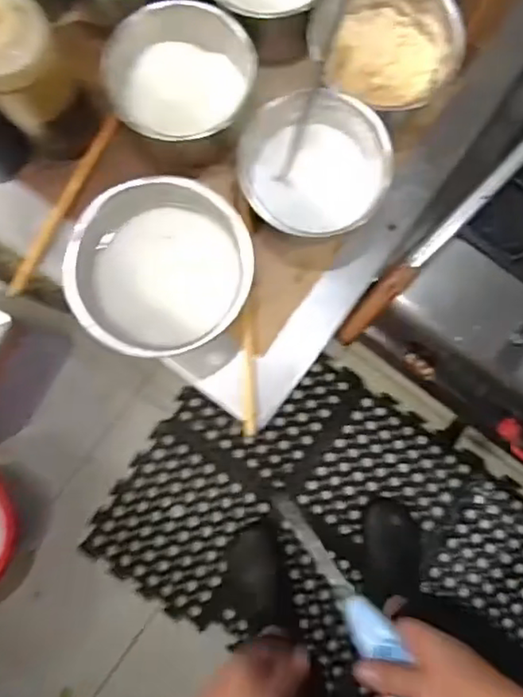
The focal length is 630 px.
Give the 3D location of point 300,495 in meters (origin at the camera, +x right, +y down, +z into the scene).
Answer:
(0.080, 0.303, 1.332)

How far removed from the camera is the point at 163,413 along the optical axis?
1.34 metres

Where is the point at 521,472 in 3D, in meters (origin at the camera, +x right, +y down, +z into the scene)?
(0.535, 0.252, 1.311)

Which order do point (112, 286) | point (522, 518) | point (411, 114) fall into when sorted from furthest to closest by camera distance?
point (522, 518) → point (411, 114) → point (112, 286)

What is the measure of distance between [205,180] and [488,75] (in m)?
0.29

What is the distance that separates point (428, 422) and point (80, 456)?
735mm

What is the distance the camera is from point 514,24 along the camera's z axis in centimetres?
57.0

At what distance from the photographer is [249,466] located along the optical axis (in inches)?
52.62

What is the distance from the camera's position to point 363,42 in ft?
1.77

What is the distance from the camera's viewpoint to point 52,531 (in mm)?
1325

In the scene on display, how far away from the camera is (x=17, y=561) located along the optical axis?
1.30 metres

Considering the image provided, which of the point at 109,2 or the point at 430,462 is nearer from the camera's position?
the point at 109,2

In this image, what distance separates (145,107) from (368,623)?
505 millimetres

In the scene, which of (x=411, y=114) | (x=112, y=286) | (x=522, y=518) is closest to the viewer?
(x=112, y=286)

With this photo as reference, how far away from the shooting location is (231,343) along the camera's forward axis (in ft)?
1.84

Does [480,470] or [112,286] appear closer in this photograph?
[112,286]

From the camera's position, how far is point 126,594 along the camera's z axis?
131.8 centimetres

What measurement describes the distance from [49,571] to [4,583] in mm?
87

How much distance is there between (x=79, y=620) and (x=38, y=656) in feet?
0.31

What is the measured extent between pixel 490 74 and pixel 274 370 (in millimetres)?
346

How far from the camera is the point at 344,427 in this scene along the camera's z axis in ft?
4.39

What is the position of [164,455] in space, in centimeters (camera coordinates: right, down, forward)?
(-20.4, 22.4, 134.6)

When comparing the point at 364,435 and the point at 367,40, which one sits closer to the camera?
the point at 367,40
